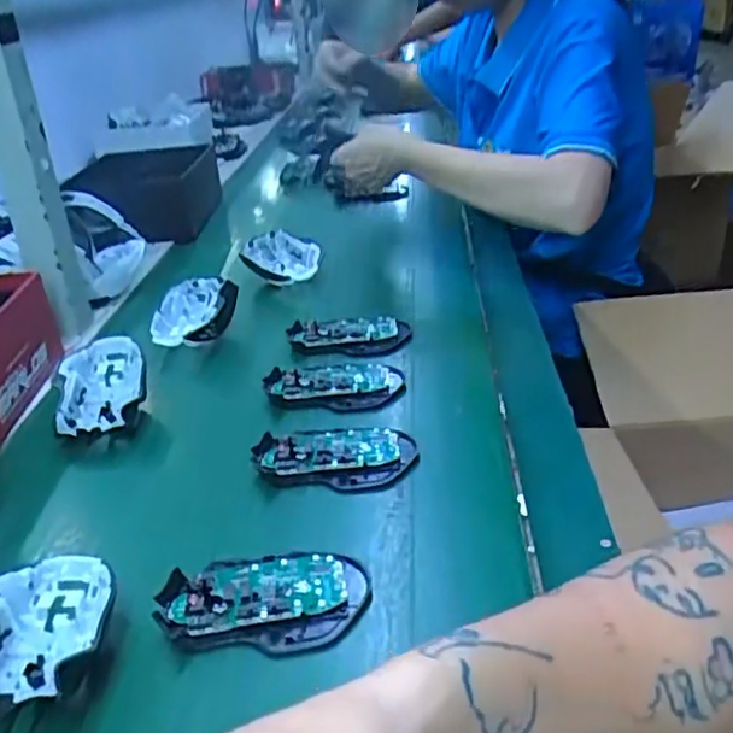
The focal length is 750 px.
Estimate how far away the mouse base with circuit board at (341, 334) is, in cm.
71.8
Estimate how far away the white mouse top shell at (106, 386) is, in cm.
63.2
